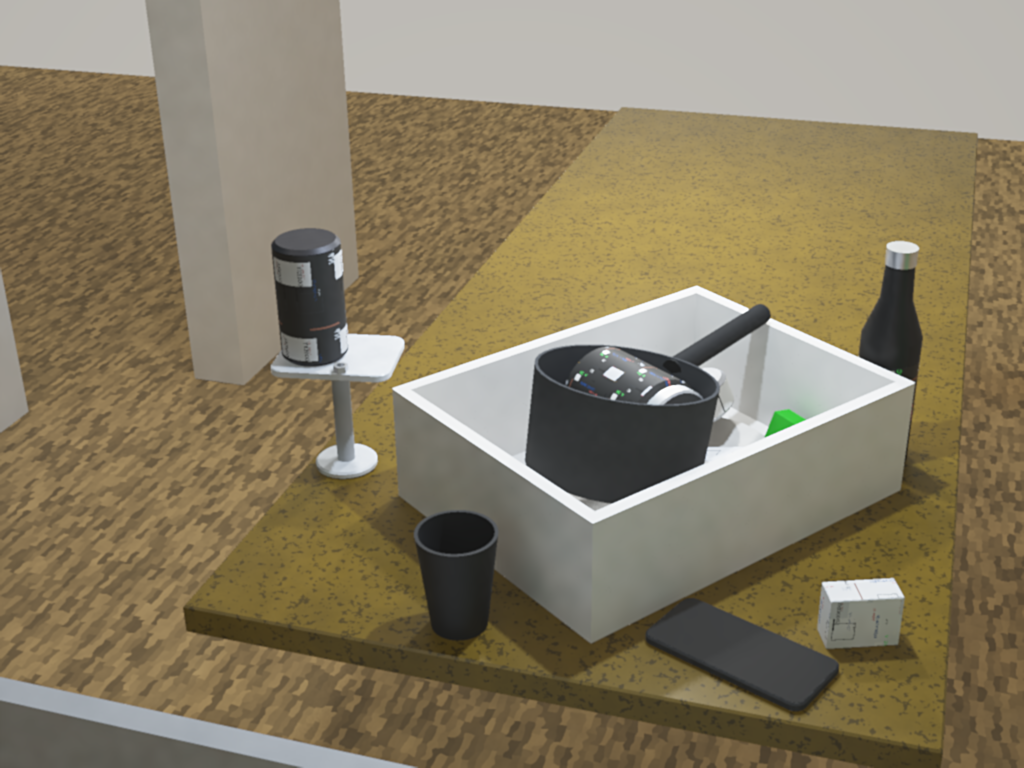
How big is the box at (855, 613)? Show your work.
True size ≈ 6.7 cm
Opposite edges: (819, 615), (902, 611)
Size in the image = √((902 - 819)² + (615 - 611)²) = 83 px
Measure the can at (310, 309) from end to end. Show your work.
True size ≈ 13.3 cm
Opposite edges: (304, 228), (315, 365)
Size in the image = √((315 - 304)² + (365 - 228)²) = 137 px
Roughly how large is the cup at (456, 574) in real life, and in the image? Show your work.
True size ≈ 10.9 cm
Opposite edges: (456, 510), (456, 640)
Size in the image = 640 - 510 = 130 px
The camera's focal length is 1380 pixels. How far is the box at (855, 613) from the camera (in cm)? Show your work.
Depth = focal length × true size / size in the image = 1380 × 6.7 / 83 = 111.4 cm
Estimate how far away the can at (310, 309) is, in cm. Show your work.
Depth = focal length × true size / size in the image = 1380 × 13.3 / 137 = 134.0 cm
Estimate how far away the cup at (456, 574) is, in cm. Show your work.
Depth = focal length × true size / size in the image = 1380 × 10.9 / 130 = 115.7 cm
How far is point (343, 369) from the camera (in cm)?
133.1
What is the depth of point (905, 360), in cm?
135.4
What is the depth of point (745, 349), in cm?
148.0
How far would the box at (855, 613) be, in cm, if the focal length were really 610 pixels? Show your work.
Depth = focal length × true size / size in the image = 610 × 6.7 / 83 = 49.2 cm
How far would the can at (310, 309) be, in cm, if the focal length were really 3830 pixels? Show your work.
Depth = focal length × true size / size in the image = 3830 × 13.3 / 137 = 371.8 cm
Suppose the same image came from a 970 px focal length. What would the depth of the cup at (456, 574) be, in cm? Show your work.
Depth = focal length × true size / size in the image = 970 × 10.9 / 130 = 81.3 cm
